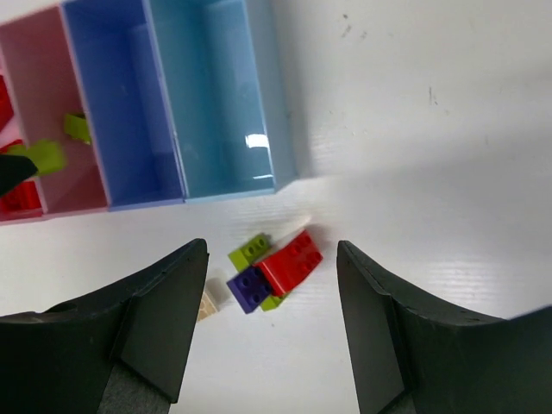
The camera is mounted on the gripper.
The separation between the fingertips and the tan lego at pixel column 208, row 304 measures 217 mm.
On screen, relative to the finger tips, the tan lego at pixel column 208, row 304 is lower.
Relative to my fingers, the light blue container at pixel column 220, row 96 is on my left.
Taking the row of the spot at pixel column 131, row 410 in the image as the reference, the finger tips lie above it.
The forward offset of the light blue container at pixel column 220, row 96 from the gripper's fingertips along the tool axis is 193 mm.
